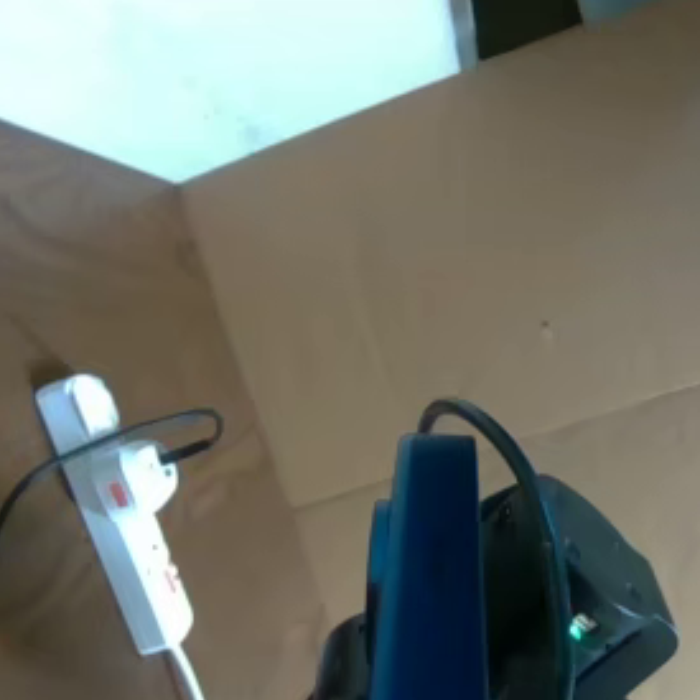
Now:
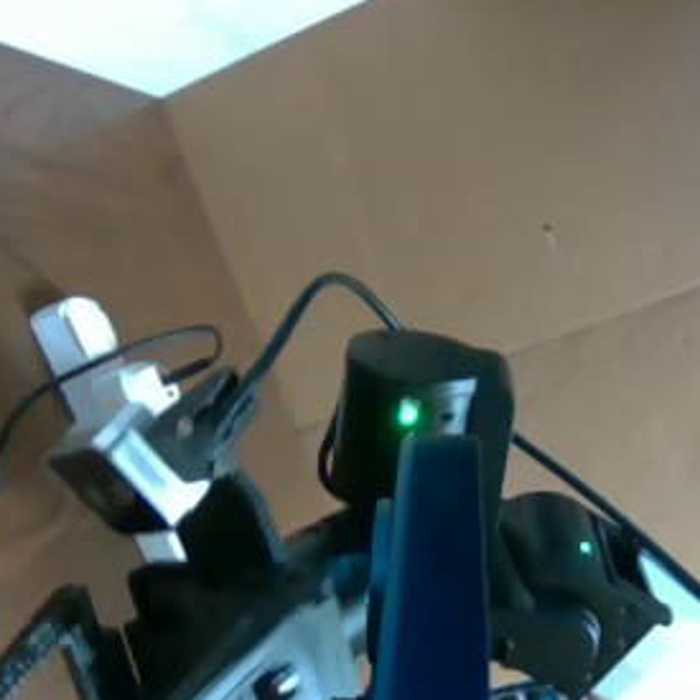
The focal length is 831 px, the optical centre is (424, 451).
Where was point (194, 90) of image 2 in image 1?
[211, 178]
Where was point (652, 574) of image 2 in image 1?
moved
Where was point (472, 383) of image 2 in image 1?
hidden
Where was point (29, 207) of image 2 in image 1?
[44, 286]
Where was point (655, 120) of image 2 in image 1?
[651, 227]
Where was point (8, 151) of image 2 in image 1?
[29, 232]
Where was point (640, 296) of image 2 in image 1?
[633, 393]
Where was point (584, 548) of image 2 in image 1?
moved
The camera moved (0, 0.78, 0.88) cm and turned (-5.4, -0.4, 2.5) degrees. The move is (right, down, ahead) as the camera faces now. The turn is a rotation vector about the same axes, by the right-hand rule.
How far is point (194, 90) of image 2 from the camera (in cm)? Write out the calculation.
In image 1: (211, 178)
Lens distortion: small
With the camera's turn undone = (211, 178) rotated by (5.4, 0.4, -2.5) degrees = (196, 99)
Shift in y = 99 - 90 = 9 px, too small to triangulate
Depth by eye ≈ 93.2 cm
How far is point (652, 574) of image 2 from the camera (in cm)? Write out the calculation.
In image 1: it moved, so can't triangulate
Depth by eye ≈ 37.7 cm
